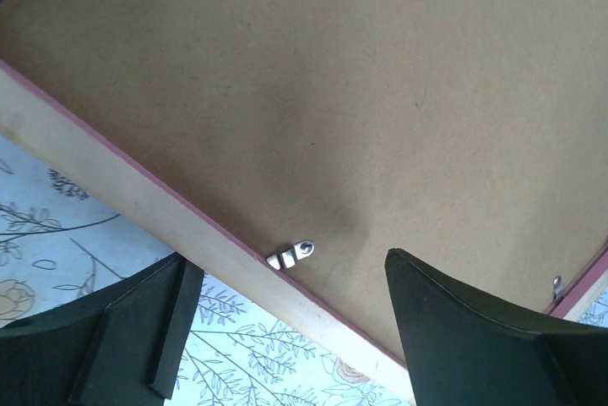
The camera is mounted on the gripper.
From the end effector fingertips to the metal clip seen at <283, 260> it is 11 millimetres.
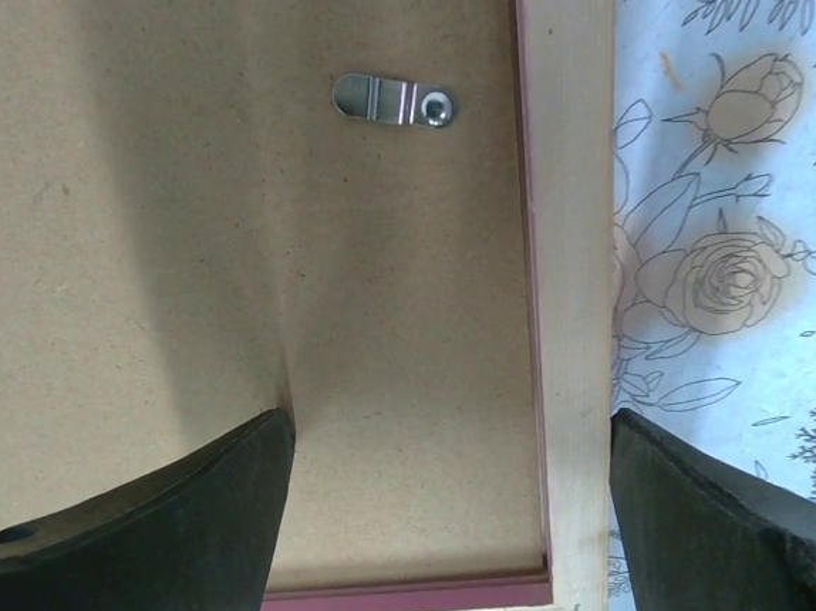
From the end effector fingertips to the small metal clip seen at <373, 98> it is 75 millimetres.
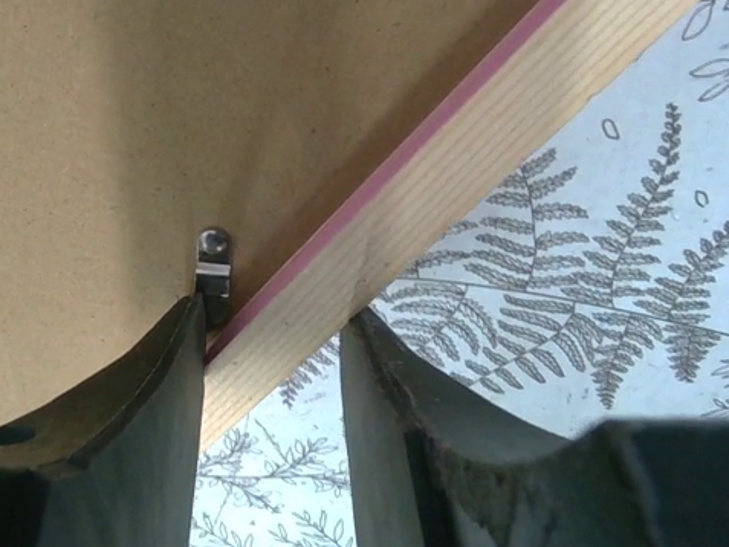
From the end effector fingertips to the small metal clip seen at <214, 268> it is 17 millimetres.
